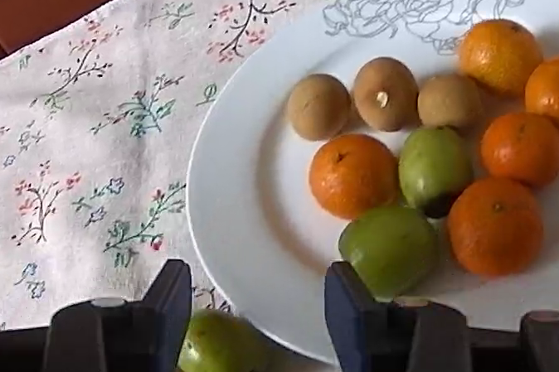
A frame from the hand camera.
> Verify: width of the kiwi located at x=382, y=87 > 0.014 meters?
Yes
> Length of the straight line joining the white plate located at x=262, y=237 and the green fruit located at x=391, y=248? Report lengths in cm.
6.1 centimeters
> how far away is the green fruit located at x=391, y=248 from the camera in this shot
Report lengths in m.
0.189 meters
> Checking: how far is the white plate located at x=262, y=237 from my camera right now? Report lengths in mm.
235 millimeters
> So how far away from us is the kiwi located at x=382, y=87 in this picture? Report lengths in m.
0.239 meters
